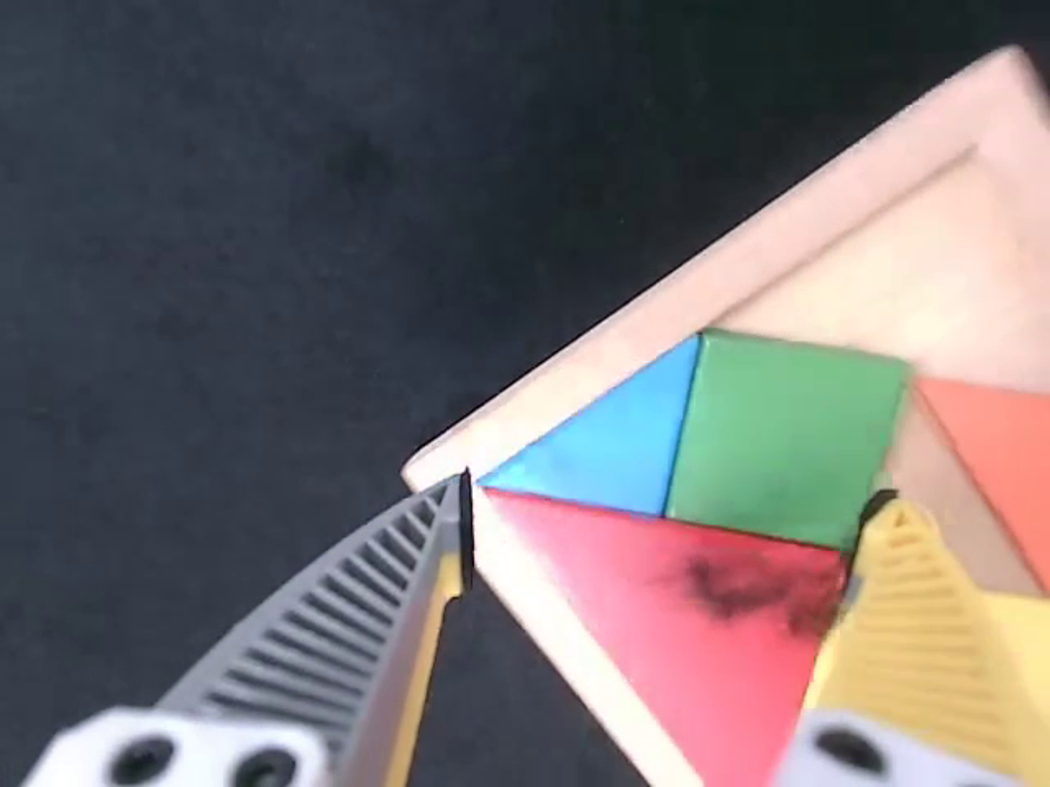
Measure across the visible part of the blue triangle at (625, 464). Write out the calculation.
Physical size ≈ 2.4 cm
Endpoints: (587, 407), (658, 513)
Size in pixels = √((658 - 587)² + (513 - 407)²) = 128 px
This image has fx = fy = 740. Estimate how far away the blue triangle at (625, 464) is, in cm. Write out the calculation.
Depth = focal length × physical size / size in pixels = 740 × 2.4 / 128 = 13.9 cm
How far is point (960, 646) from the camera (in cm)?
9.0
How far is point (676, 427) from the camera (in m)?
0.133
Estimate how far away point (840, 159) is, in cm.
11.9
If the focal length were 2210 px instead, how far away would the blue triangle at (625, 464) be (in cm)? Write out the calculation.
Depth = focal length × physical size / size in pixels = 2210 × 2.4 / 128 = 41.4 cm
